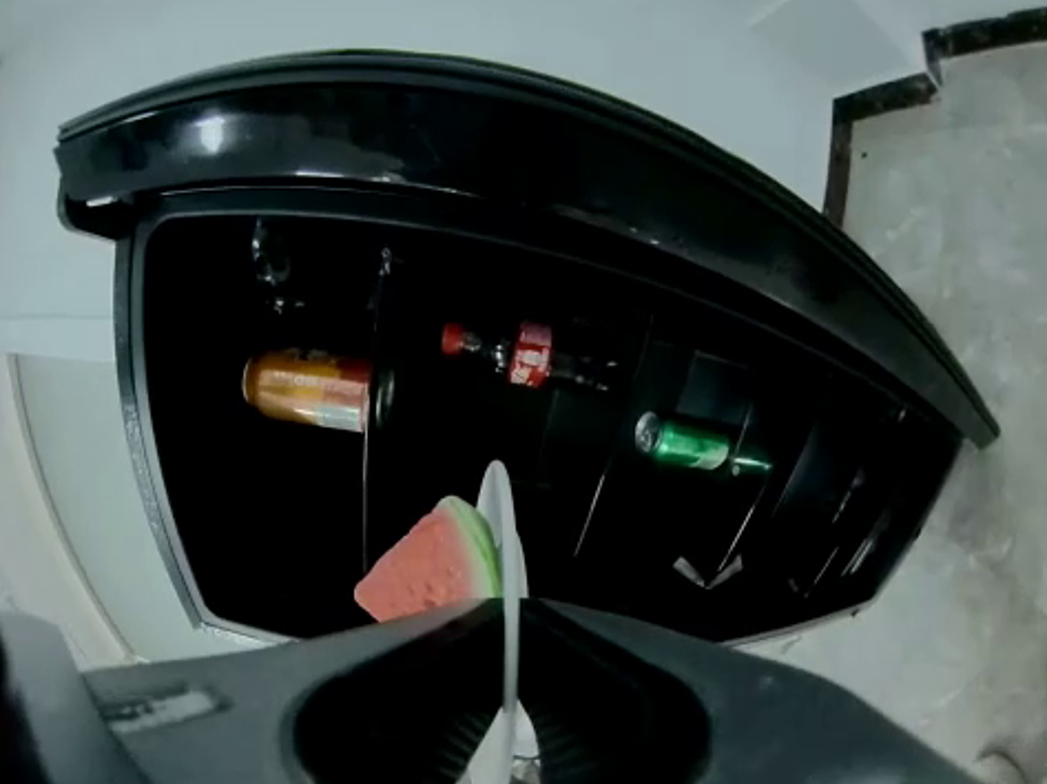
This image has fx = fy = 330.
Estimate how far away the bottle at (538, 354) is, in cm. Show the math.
True span ≈ 12.9 cm
Opposite edges: (443, 351), (591, 356)
Span in the image = √((591 - 443)² + (356 - 351)²) = 148 px
Distance = focal length · true span / span in the image = 330 · 12.9 / 148 = 28.8 cm
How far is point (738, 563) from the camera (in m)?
0.39
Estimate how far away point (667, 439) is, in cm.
36.9
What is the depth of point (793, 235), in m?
0.11
